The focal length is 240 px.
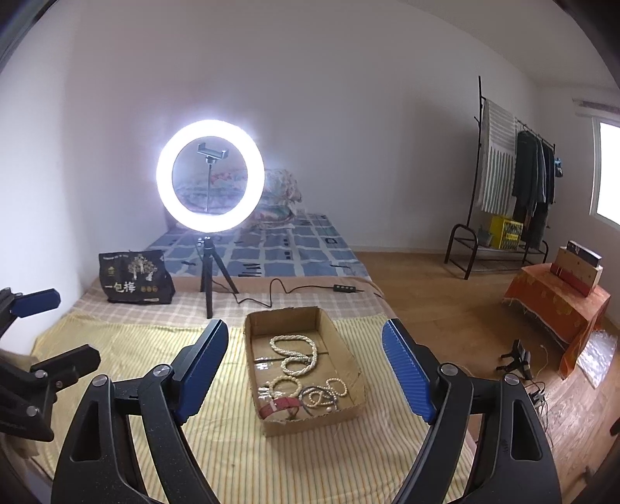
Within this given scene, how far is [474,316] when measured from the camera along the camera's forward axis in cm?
112.4

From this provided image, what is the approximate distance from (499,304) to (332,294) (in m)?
1.39

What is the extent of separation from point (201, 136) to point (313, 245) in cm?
78.4

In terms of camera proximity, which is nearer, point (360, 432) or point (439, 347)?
point (360, 432)

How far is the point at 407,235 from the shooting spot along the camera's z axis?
197.1 cm

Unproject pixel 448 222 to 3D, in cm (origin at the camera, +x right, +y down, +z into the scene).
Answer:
(135.8, -33.5, 194.5)

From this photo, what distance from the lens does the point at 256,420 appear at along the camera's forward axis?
0.31 m

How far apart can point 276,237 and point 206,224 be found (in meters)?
0.70

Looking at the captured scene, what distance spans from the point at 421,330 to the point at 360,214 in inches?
43.04

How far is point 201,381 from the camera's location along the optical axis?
0.08 m

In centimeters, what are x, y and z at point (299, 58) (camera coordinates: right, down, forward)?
(-4.3, -148.9, 132.2)

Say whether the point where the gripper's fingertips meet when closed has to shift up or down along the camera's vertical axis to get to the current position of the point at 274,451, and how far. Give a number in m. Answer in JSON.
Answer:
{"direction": "down", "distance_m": 0.248}

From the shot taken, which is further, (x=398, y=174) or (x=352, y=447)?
(x=398, y=174)

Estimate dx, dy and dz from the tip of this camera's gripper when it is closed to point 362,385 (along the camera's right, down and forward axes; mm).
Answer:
(91, 167, 203)

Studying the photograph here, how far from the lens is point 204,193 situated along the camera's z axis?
1190mm

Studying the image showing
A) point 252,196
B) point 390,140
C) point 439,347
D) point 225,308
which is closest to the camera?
point 252,196

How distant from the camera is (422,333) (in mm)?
1019

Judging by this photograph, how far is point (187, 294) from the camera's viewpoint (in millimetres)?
636

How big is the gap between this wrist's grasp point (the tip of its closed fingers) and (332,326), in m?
0.35

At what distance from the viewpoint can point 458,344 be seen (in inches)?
36.44

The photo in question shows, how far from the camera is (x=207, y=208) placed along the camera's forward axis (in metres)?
0.52

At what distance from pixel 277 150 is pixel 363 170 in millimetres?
666

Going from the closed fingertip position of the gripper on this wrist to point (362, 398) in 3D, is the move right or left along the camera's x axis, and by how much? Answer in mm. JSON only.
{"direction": "right", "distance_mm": 88}

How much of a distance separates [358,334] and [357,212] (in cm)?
146.3

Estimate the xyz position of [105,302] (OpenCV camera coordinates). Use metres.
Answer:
(-0.602, 0.135, 0.526)

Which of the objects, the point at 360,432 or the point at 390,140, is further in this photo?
the point at 390,140

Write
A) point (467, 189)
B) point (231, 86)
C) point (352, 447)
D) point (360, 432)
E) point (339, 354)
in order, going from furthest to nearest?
point (467, 189) > point (231, 86) > point (339, 354) > point (360, 432) > point (352, 447)
